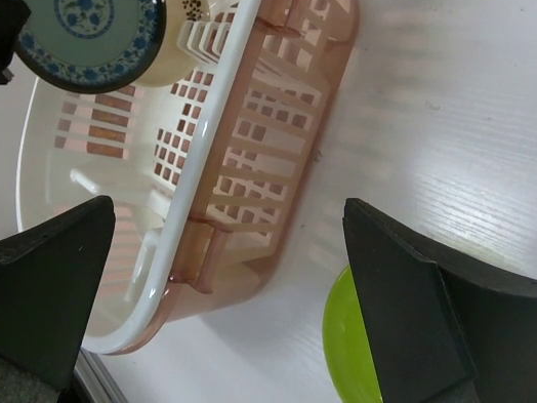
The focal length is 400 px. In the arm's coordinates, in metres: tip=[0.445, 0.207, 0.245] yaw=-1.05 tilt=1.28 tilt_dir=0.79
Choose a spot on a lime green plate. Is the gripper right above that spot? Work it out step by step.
Lime green plate: at (348, 357)
Where the gripper would land: (430, 246)
Error right in the image ~ -0.071 m
Error up in the image ~ -0.084 m
Image right, in the arm's axes = (cos(yaw), sin(yaw)) = (cos(-1.05), sin(-1.05)) = (0.498, -0.867)
Image up, in the arm's axes = (-sin(yaw), cos(yaw)) = (0.867, 0.498)
Move = error right * image right + error up * image up = -0.071 * (0.498, -0.867) + (-0.084) * (0.867, 0.498) = (-0.108, 0.020) m
Goal = tip + move = (0.445, 0.207) + (-0.108, 0.020) = (0.337, 0.227) m
Distance to move = sqrt((-0.108)**2 + 0.020**2) = 0.110 m
Lined up (within 0.02 m)? 0.110 >= 0.02, so no
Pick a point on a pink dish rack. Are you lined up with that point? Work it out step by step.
Pink dish rack: at (203, 159)
Where the gripper would land: (430, 246)
Error right in the image ~ -0.079 m
Error up in the image ~ 0.048 m
Image right, in the arm's axes = (cos(yaw), sin(yaw)) = (cos(-1.05), sin(-1.05)) = (0.498, -0.867)
Image up, in the arm's axes = (-sin(yaw), cos(yaw)) = (0.867, 0.498)
Move = error right * image right + error up * image up = -0.079 * (0.498, -0.867) + 0.048 * (0.867, 0.498) = (0.002, 0.092) m
Goal = tip + move = (0.445, 0.207) + (0.002, 0.092) = (0.447, 0.299) m
Distance to move = sqrt(0.002**2 + 0.092**2) = 0.092 m
Lined up (within 0.02 m)? 0.092 >= 0.02, so no
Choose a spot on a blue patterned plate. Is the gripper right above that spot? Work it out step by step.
Blue patterned plate: at (91, 36)
Where the gripper would land: (430, 246)
Error right in the image ~ -0.219 m
Error up in the image ~ 0.190 m
Image right, in the arm's axes = (cos(yaw), sin(yaw)) = (cos(-1.05), sin(-1.05)) = (0.498, -0.867)
Image up, in the arm's axes = (-sin(yaw), cos(yaw)) = (0.867, 0.498)
Move = error right * image right + error up * image up = -0.219 * (0.498, -0.867) + 0.190 * (0.867, 0.498) = (0.056, 0.284) m
Goal = tip + move = (0.445, 0.207) + (0.056, 0.284) = (0.501, 0.491) m
Distance to move = sqrt(0.056**2 + 0.284**2) = 0.289 m
Lined up (within 0.02 m)? 0.289 >= 0.02, so no
